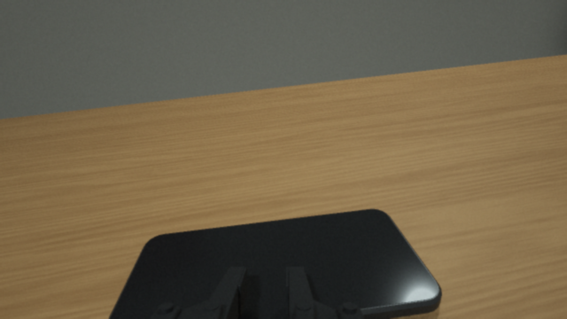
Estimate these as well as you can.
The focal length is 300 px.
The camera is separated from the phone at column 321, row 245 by 174 mm.
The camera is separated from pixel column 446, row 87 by 532 mm.
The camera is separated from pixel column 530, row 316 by 133 mm.
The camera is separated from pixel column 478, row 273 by 157 mm.
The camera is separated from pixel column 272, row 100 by 540 mm.
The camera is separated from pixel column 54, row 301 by 161 mm.
